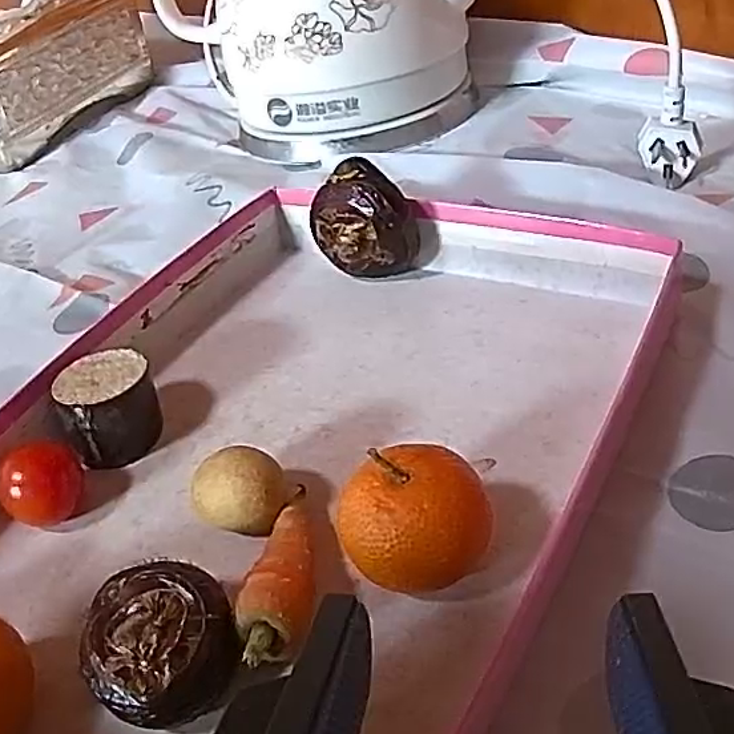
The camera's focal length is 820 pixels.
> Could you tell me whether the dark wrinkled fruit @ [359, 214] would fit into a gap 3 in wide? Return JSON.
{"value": true}
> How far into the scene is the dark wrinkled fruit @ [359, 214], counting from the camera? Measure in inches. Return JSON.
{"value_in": 12.2}
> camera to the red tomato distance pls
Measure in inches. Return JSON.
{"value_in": 8.8}
